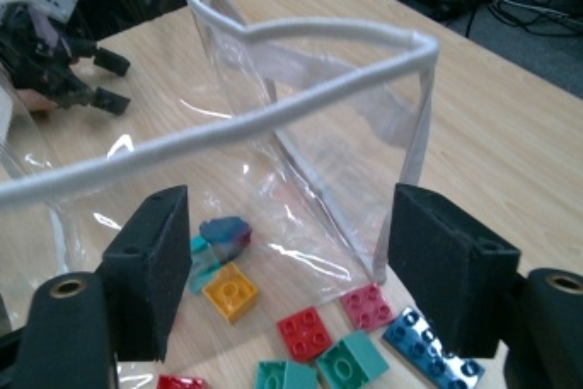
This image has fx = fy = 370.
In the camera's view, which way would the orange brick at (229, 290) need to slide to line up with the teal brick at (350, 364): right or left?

right

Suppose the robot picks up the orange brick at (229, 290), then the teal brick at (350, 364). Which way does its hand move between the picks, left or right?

right

